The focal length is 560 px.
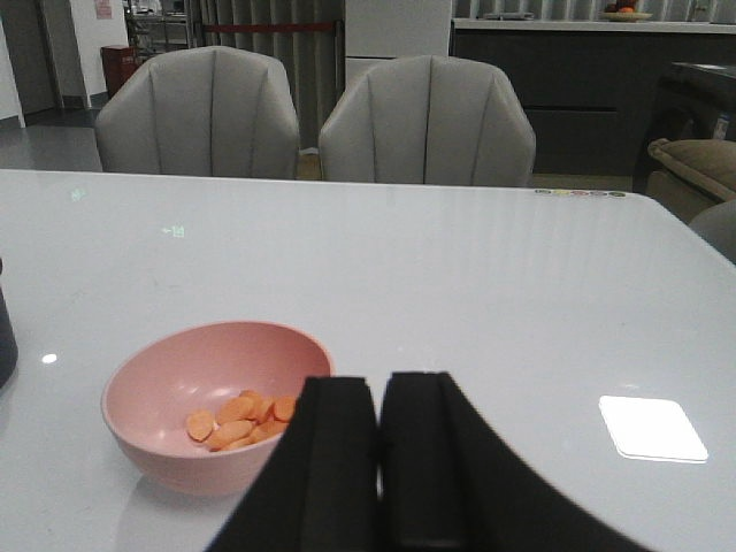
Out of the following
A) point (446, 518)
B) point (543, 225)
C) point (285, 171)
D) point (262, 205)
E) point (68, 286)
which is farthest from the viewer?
point (285, 171)

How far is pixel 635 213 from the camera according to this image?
0.79m

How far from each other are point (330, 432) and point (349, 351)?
379 millimetres

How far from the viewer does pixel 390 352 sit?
0.47 meters

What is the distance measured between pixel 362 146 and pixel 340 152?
0.207ft

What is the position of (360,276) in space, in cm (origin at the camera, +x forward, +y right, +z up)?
(60.3, -0.4, -1.5)

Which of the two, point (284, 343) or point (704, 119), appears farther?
point (704, 119)

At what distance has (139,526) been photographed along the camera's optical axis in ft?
1.03

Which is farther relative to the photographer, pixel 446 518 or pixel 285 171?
pixel 285 171

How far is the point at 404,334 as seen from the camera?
19.62 inches

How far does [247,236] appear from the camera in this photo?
70.5 cm

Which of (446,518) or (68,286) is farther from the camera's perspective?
(68,286)

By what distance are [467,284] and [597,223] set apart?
0.27 m

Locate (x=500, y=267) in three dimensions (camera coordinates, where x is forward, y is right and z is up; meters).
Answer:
(0.627, 0.151, -0.005)

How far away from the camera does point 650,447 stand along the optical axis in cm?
37.5

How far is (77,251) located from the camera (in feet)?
2.15

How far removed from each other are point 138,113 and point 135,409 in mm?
1166

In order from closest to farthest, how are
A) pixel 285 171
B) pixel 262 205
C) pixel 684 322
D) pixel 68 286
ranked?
pixel 684 322 < pixel 68 286 < pixel 262 205 < pixel 285 171

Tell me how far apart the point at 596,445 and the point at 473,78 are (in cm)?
105.5

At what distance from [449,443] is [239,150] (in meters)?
1.37

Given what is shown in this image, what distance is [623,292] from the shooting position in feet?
1.89

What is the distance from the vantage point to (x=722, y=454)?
1.213ft

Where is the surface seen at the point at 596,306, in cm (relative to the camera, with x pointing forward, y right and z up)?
(54.8, 22.3, -4.2)
